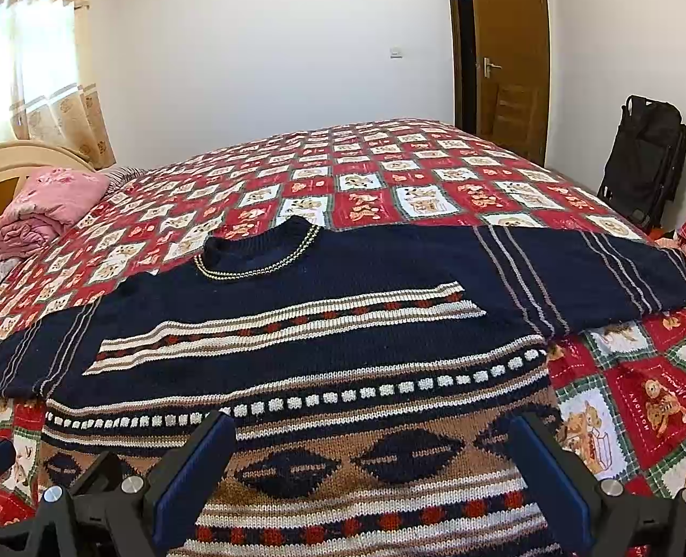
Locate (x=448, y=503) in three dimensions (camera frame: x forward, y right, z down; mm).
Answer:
(155, 61, 132)

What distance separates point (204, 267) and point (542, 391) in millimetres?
368

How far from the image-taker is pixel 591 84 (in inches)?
63.48

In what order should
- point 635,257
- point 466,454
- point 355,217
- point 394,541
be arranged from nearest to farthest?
point 394,541 → point 466,454 → point 635,257 → point 355,217

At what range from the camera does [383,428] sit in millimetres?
198

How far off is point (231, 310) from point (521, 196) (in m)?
0.477

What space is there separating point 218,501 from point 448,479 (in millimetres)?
150

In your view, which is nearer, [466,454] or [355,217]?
[466,454]

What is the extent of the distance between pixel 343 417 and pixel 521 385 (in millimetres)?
128

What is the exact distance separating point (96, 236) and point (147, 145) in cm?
161.5

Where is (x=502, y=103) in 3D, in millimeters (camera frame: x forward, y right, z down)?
(1966, 1109, -1318)

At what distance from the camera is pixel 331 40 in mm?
1864

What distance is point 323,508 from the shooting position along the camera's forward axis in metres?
0.163

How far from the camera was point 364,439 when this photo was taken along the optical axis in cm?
19.4

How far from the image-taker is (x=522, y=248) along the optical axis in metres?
0.331

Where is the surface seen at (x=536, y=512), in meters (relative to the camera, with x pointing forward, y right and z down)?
(0.138, 0.117, 0.140)

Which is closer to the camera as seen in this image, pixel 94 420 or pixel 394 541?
pixel 394 541

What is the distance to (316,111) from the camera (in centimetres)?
209.7

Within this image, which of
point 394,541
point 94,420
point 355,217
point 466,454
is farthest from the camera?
point 355,217

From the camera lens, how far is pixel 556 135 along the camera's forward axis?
7.284 feet

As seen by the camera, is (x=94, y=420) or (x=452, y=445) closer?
(x=452, y=445)

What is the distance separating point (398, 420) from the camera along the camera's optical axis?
0.201m

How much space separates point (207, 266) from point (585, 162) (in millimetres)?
2737
